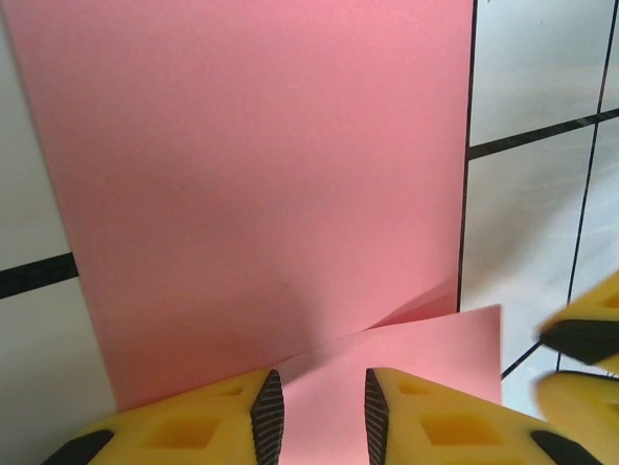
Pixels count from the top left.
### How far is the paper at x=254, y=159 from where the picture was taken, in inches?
3.0 inches

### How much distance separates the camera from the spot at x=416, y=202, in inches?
4.3 inches

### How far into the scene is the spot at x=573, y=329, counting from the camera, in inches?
4.0 inches

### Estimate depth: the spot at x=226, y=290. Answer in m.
0.080 meters

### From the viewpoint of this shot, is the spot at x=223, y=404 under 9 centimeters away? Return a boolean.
true

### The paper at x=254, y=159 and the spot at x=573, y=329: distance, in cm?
8.8 centimeters

